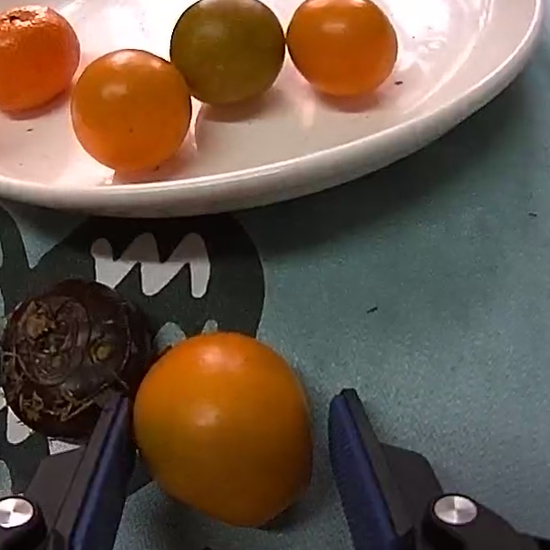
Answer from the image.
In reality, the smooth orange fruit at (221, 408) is 0.036m wide.
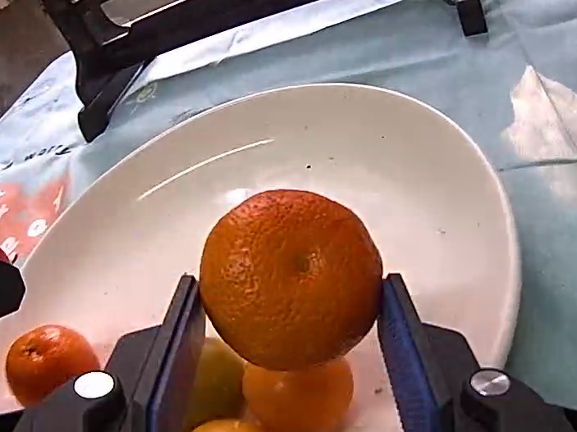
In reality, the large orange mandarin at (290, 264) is 0.042m wide.
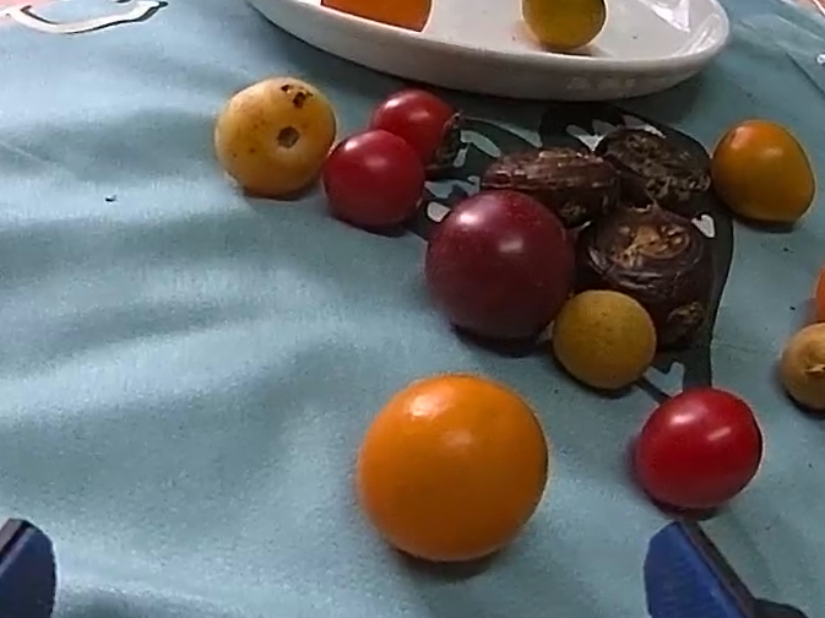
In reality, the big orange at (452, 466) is 0.037m wide.
